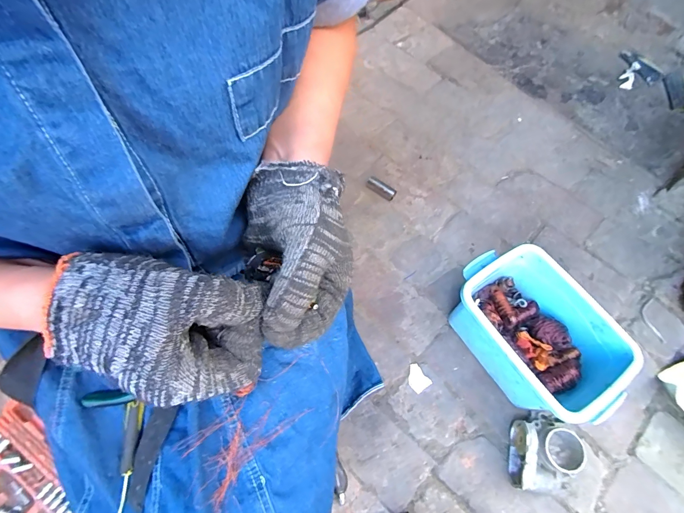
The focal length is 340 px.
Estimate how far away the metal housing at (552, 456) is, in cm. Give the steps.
Endpoints: (543, 411), (543, 492)
Actual size ≈ 14.0 cm
Size in pixels = 492 − 411 = 81 px
Distance = focal length × actual size ÷ size in pixels = 340 × 14.0 ÷ 81 = 58.8 cm
